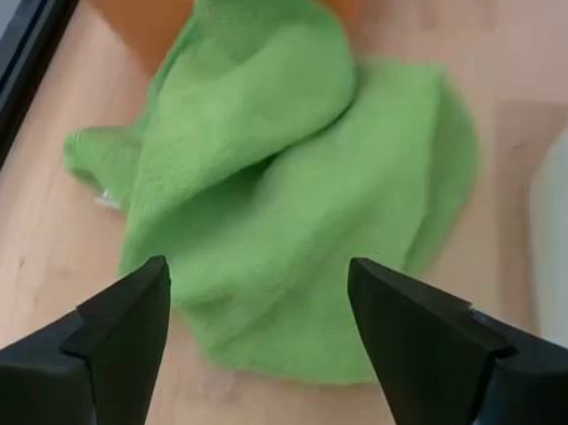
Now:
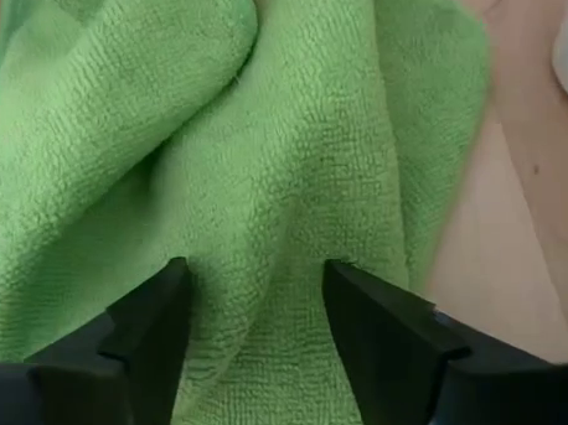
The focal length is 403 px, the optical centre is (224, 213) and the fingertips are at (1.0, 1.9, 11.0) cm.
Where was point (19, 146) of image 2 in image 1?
[177, 133]
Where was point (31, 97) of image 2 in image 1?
[190, 102]
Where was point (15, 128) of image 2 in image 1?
[175, 120]
